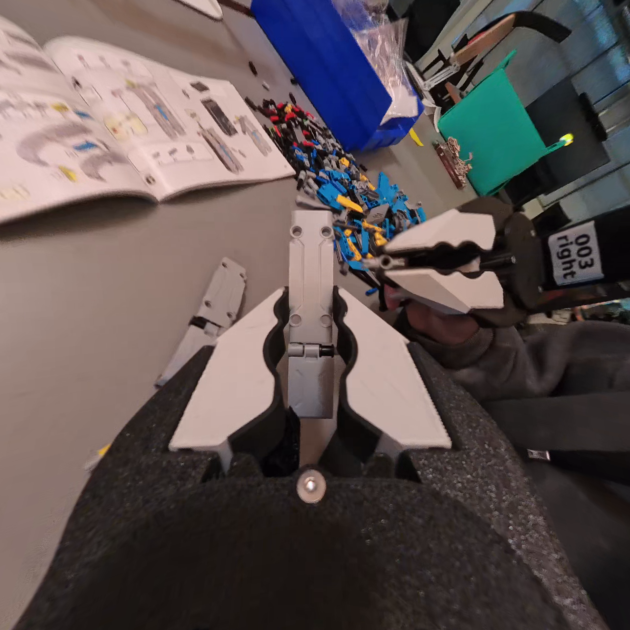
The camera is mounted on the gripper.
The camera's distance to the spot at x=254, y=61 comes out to fifteen inches.
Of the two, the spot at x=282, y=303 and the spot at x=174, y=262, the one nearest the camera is the spot at x=282, y=303.
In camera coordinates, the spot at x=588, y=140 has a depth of one hundred seventy-three inches.
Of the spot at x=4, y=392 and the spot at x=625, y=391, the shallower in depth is the spot at x=4, y=392.
